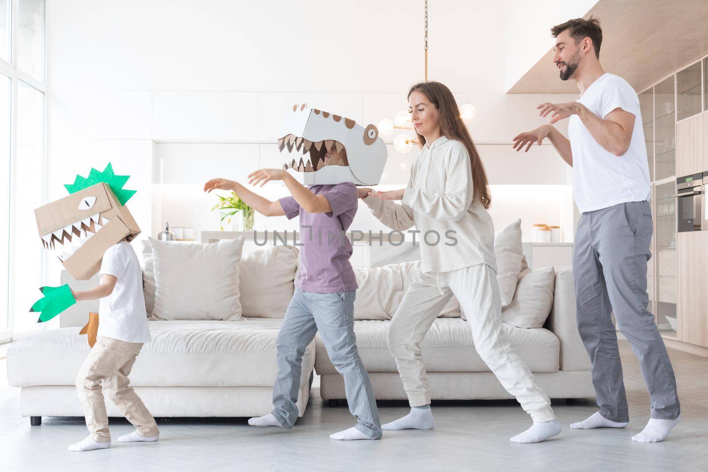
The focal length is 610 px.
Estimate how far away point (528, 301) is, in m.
2.902
